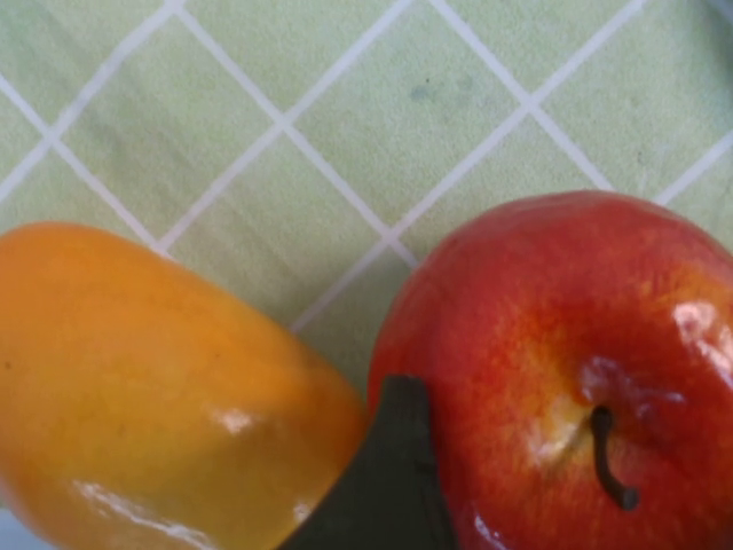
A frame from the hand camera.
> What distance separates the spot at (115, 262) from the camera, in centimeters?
14.4 centimeters
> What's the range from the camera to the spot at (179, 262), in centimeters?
18.7 centimeters
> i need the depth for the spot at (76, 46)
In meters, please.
0.183 meters
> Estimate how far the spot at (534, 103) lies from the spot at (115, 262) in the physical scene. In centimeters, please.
10.7 centimeters
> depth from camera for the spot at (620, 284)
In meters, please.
0.102 meters
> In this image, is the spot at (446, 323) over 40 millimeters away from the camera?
Yes
